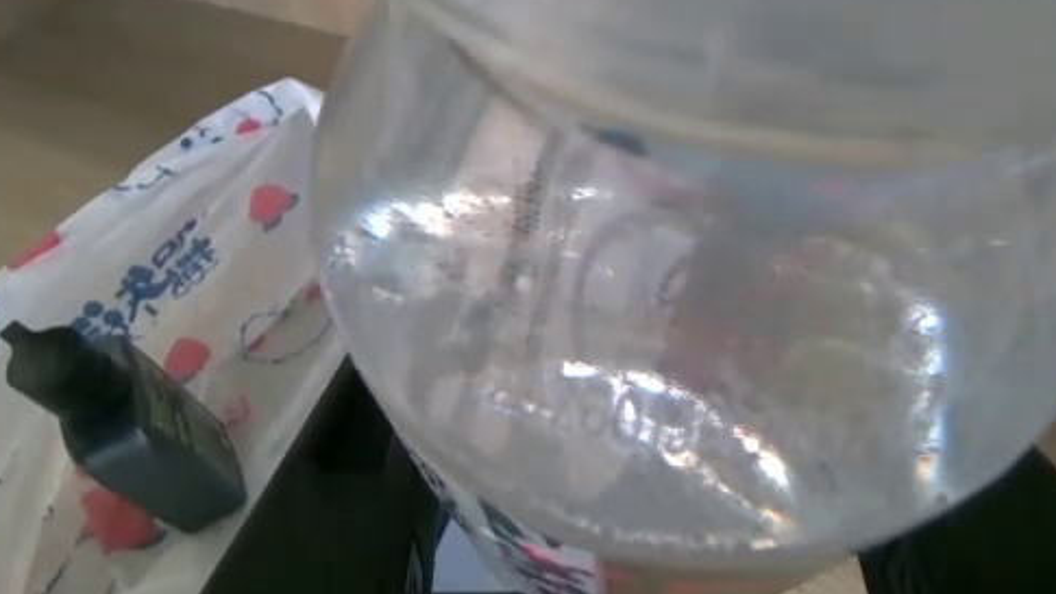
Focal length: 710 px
Determine the length of the small dark bottle.
A) 29 centimeters
B) 13 centimeters
Answer: B)
How far away from the viewer does the small dark bottle sit?
A) 30 centimeters
B) 54 centimeters
Answer: A)
